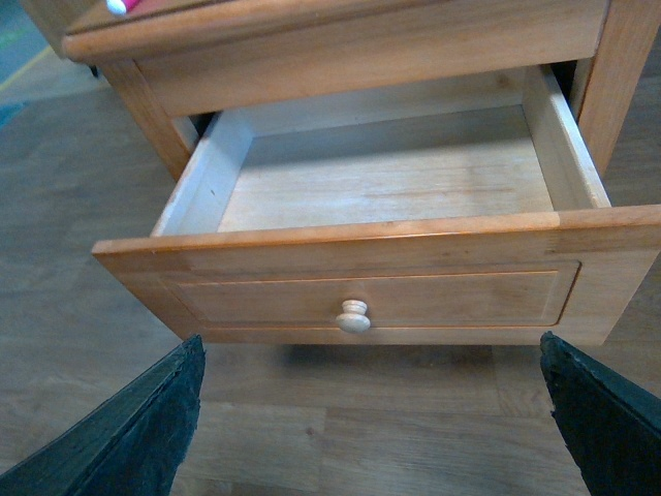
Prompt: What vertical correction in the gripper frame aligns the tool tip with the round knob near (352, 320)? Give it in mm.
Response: Down: 115 mm

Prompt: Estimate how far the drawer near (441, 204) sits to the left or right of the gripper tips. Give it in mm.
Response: Right: 98 mm

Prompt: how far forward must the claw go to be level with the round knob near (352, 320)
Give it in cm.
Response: 14.9 cm

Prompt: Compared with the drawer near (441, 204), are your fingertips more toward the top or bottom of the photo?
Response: Bottom

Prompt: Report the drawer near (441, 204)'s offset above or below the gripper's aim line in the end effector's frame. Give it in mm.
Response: Down: 89 mm

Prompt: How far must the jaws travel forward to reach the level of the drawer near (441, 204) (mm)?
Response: 293 mm

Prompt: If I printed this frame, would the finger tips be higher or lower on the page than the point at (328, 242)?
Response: Lower

